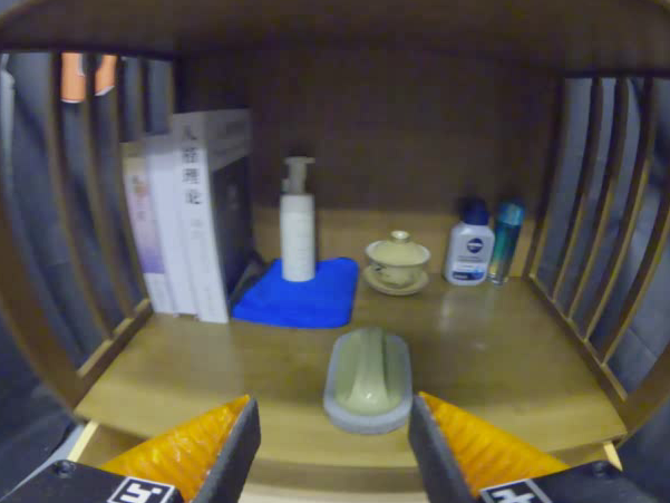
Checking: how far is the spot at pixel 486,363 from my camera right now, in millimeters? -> 335
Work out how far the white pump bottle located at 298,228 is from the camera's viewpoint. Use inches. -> 18.0
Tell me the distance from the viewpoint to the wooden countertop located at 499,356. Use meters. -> 0.343
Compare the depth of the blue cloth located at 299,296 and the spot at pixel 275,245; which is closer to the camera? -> blue cloth located at 299,296
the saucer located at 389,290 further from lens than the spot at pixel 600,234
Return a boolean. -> True
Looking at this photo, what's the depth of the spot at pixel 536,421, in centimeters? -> 25.0
